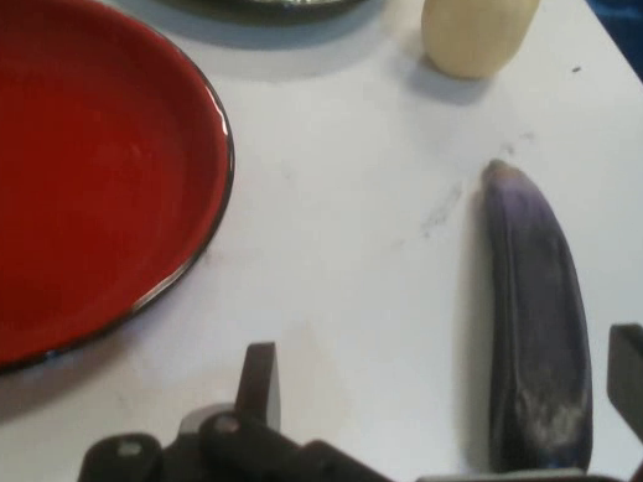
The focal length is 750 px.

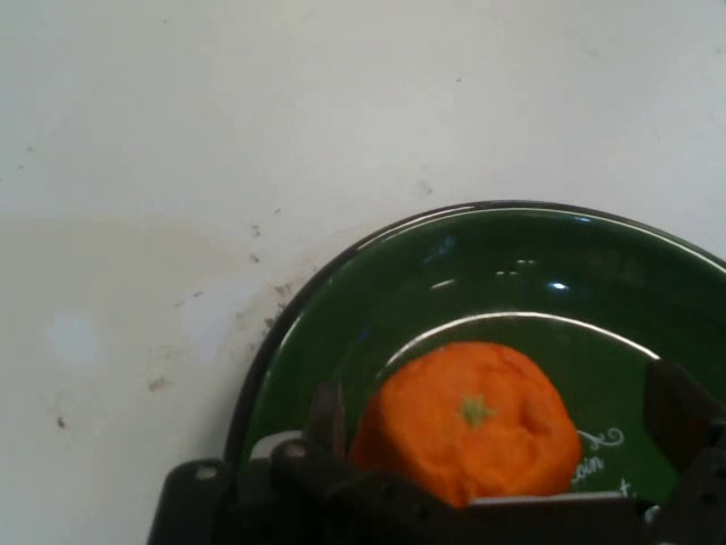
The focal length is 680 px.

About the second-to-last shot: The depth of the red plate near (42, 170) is three hundred seventy-six millimetres.
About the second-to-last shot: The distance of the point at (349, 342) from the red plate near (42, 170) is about one hundred seventy-seven millimetres.
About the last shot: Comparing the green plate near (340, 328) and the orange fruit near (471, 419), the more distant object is the green plate.
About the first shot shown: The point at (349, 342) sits three hundred fifty-five millimetres from the camera.
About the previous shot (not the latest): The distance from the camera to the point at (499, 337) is three hundred fifty-two millimetres.
